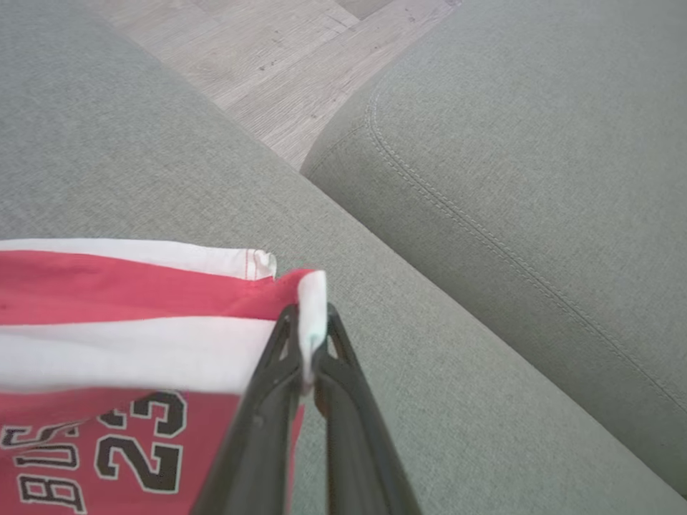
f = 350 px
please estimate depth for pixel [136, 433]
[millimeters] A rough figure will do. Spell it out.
one hundred five millimetres
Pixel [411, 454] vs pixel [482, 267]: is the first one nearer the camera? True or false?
true
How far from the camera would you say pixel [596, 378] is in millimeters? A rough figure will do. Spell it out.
three hundred thirty-four millimetres
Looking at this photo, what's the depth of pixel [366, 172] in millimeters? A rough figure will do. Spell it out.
three hundred forty-four millimetres
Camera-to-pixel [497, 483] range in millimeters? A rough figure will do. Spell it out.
one hundred ninety-six millimetres
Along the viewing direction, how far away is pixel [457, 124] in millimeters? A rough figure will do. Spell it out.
three hundred forty-three millimetres
